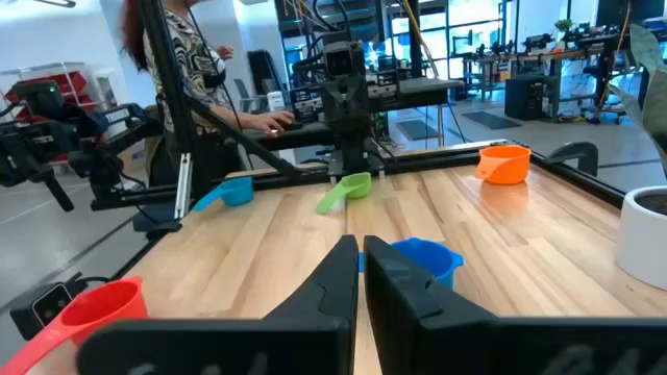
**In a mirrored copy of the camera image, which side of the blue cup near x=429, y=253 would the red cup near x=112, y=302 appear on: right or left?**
Right

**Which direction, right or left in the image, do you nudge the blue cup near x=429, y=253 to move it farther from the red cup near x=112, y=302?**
Right

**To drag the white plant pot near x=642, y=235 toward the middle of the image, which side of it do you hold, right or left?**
Left

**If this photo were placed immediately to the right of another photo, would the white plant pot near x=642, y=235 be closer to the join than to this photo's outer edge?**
No

